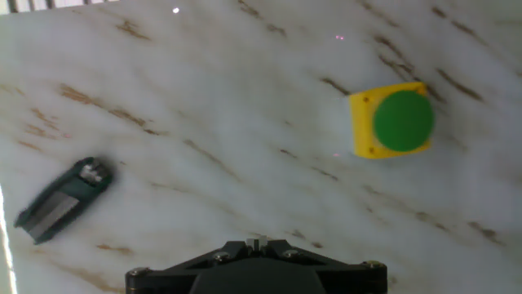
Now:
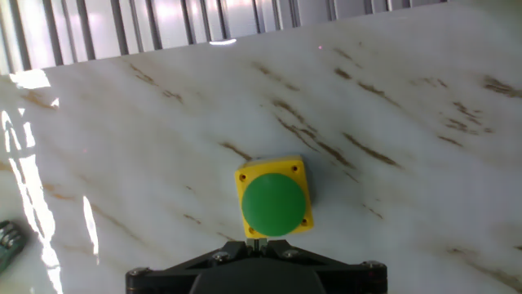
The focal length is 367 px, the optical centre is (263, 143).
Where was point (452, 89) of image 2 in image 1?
out of view
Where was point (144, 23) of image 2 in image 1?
out of view
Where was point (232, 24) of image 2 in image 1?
out of view
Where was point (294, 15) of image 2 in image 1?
out of view
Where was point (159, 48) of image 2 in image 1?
out of view
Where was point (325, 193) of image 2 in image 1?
hidden
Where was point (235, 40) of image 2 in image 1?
out of view
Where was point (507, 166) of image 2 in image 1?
out of view
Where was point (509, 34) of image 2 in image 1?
out of view
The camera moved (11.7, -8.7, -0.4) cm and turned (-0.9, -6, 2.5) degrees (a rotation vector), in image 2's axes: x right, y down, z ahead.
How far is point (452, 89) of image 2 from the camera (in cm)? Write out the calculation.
Match in image 1: out of view, so can't triangulate
Estimated depth ≈ 40.6 cm
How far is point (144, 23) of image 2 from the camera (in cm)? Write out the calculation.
Match in image 1: out of view, so can't triangulate
Estimated depth ≈ 42.3 cm
